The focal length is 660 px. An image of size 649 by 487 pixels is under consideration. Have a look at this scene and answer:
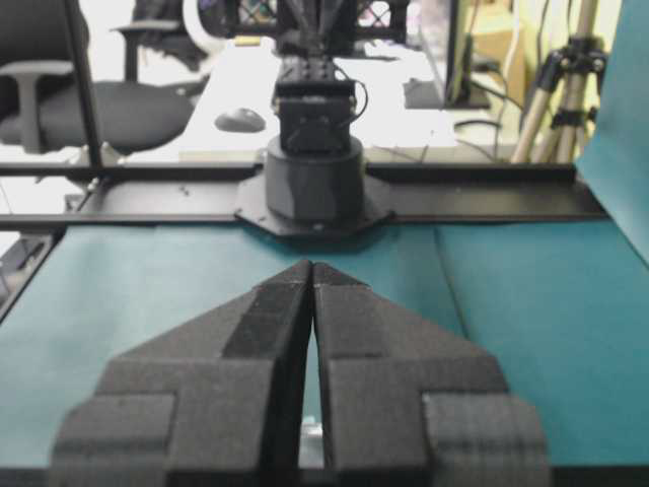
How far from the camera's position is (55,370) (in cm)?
51.8

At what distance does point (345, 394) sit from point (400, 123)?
1150 millimetres

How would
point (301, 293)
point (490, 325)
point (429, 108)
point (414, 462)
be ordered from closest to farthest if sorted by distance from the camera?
point (414, 462), point (301, 293), point (490, 325), point (429, 108)

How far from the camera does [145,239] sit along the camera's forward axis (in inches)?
27.66

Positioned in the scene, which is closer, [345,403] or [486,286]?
[345,403]

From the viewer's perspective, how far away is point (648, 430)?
0.466 m

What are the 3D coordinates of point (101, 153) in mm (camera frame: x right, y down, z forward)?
(-282, -128, 850)

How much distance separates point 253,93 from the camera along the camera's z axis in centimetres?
130.5

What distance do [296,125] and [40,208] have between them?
15.85 inches

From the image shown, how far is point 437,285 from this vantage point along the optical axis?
625 mm

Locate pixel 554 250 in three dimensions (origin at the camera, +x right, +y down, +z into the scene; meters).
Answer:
(0.244, -0.003, 0.688)

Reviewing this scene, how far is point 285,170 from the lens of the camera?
26.12 inches

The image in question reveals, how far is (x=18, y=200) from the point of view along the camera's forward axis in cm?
86.1

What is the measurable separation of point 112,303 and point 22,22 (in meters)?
1.314

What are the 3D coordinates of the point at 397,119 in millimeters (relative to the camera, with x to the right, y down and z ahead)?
(141, -248, 1218)

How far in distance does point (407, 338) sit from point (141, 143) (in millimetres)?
1476

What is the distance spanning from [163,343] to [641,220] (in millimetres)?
679

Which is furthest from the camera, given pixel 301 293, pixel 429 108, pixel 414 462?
pixel 429 108

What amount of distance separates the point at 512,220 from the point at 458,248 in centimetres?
9.5

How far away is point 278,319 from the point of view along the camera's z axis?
0.111m

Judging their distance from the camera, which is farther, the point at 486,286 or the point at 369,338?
the point at 486,286

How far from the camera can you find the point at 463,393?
8.0 cm

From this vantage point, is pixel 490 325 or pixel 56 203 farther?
pixel 56 203
